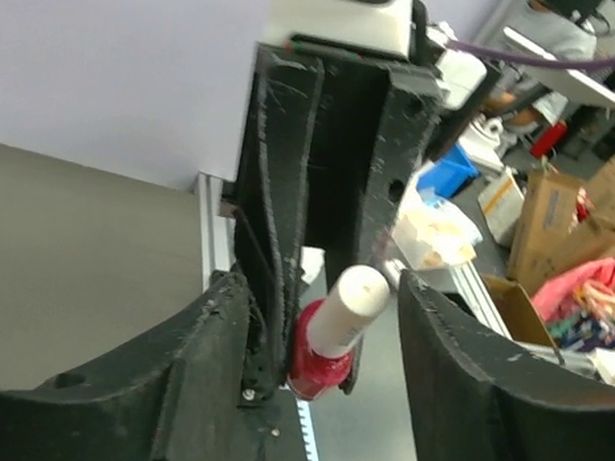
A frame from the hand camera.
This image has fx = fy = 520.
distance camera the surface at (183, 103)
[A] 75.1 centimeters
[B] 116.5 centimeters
A
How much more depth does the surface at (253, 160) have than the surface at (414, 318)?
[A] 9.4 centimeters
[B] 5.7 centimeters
A
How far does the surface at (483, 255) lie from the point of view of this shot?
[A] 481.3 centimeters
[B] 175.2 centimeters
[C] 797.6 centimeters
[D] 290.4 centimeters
D
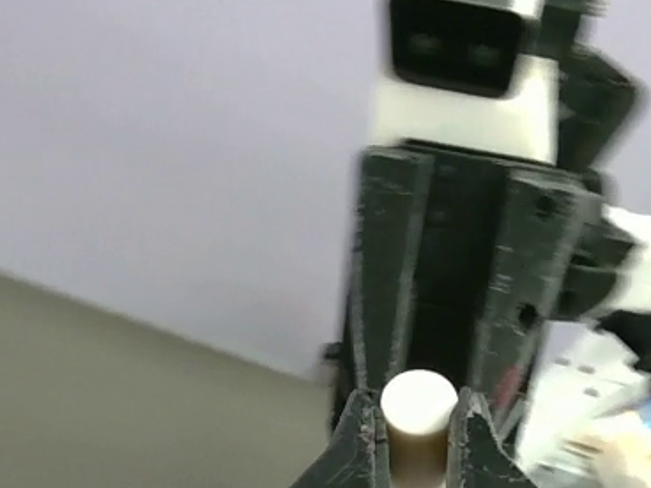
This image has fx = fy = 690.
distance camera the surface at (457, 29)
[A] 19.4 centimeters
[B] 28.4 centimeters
A
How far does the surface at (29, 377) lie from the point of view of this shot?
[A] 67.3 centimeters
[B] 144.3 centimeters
A
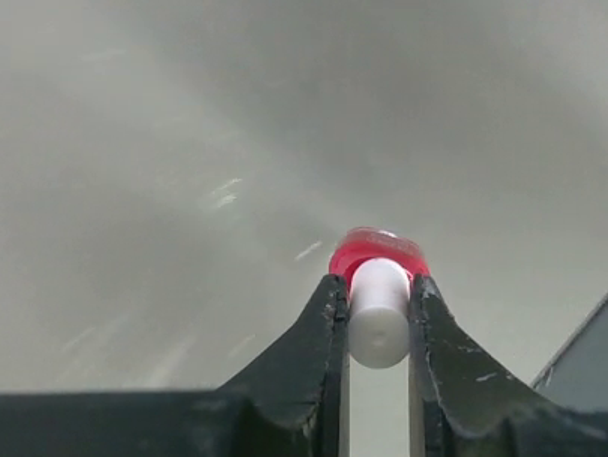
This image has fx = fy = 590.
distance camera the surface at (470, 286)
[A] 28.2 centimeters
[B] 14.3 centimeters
A
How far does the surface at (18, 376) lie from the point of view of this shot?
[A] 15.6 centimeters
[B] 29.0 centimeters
B
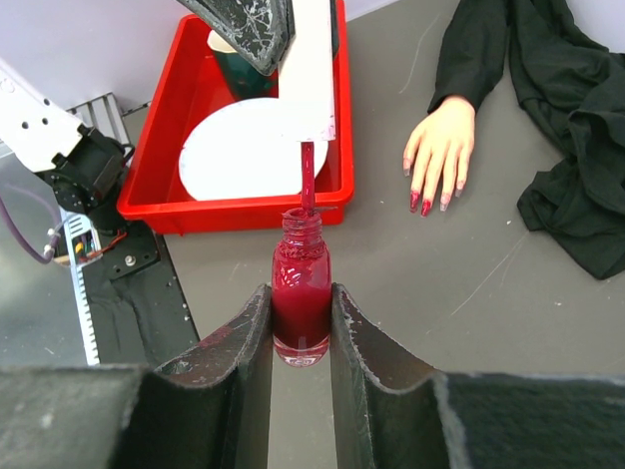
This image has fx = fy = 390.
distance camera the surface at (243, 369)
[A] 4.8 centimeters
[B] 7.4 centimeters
B
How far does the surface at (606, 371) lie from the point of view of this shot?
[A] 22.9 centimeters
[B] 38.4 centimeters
B
